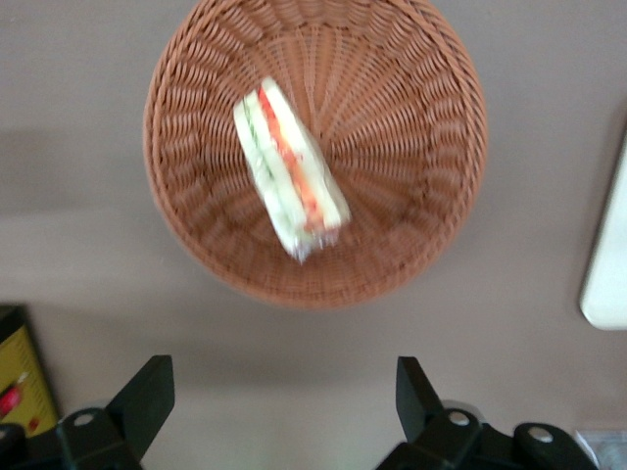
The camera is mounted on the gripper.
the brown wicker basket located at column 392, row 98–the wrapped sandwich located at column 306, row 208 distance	15 cm.
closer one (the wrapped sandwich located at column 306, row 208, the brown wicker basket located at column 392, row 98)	The wrapped sandwich.
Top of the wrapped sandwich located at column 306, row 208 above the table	12 cm.
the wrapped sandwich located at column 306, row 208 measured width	6 cm.
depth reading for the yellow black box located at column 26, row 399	44 cm.
